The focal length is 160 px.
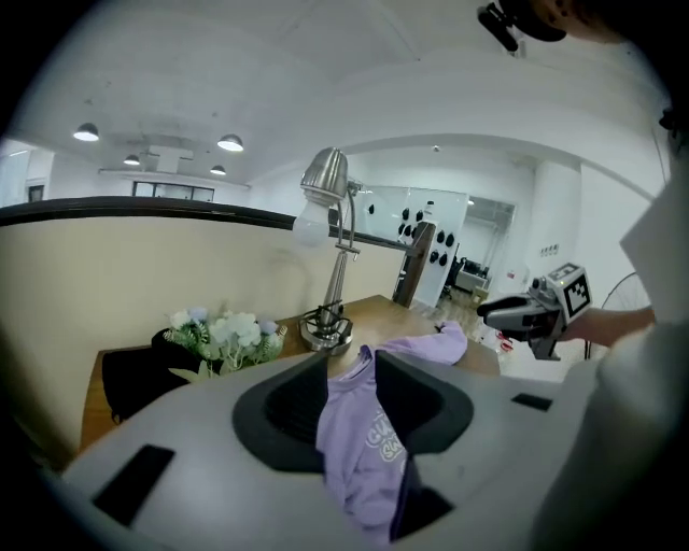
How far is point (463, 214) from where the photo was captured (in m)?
2.643

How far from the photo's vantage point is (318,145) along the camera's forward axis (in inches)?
86.19

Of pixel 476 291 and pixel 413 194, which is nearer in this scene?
pixel 413 194

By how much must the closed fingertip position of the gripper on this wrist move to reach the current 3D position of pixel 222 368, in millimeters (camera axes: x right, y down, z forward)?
(-195, 88, 75)

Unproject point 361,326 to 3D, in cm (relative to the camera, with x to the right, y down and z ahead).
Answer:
(4.2, 17.1, 50.7)

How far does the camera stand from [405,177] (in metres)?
3.270

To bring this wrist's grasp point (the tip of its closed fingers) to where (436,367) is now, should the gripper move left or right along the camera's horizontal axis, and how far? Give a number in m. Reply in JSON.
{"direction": "right", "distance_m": 0.032}

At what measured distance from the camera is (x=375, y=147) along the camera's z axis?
175.0cm

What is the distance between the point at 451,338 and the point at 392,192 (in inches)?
151.16

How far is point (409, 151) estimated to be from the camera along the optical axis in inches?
108.56

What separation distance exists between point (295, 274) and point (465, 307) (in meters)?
4.501

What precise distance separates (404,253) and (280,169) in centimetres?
366.3

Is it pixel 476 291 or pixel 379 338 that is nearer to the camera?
pixel 379 338

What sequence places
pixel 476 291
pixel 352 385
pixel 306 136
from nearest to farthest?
pixel 352 385
pixel 306 136
pixel 476 291

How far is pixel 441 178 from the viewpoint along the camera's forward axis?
2.769 metres

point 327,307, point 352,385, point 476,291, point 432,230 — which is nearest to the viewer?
point 352,385

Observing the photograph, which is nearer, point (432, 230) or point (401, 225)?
point (432, 230)

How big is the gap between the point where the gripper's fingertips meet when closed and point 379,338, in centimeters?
39.4

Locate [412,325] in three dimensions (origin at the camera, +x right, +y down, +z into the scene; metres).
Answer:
(0.249, 0.201, 0.586)

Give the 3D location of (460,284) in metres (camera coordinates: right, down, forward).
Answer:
(3.630, 0.360, 4.660)

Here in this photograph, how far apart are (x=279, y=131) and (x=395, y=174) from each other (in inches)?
107.01

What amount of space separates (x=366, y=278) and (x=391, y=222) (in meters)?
3.314

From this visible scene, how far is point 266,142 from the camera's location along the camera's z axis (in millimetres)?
2779

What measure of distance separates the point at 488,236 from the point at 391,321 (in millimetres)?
5155

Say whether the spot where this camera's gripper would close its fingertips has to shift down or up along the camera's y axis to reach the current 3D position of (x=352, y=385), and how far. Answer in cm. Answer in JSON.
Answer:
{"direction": "down", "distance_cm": 16.4}

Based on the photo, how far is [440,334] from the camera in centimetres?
53.3

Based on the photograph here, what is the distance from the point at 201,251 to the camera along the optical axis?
24.6 cm
